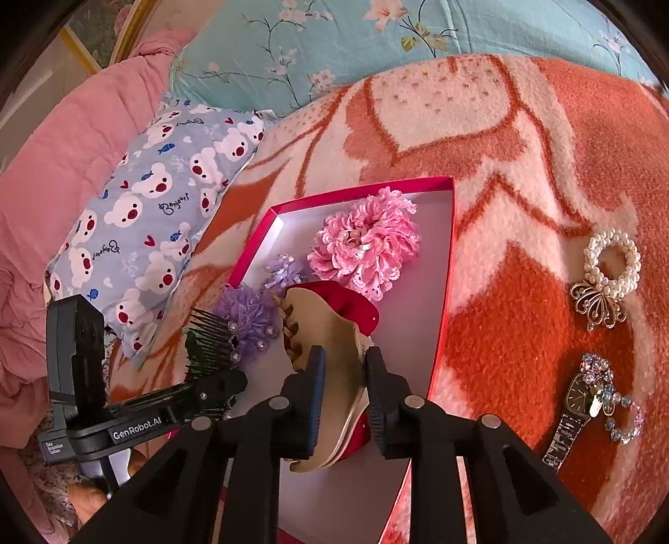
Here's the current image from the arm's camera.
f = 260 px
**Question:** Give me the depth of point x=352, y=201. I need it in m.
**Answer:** 0.245 metres

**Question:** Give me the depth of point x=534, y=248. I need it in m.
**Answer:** 0.156 metres

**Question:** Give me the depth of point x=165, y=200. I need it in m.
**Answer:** 0.339 metres

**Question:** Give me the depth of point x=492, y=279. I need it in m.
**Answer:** 0.159 metres

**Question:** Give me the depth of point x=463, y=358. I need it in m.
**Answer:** 0.144 metres

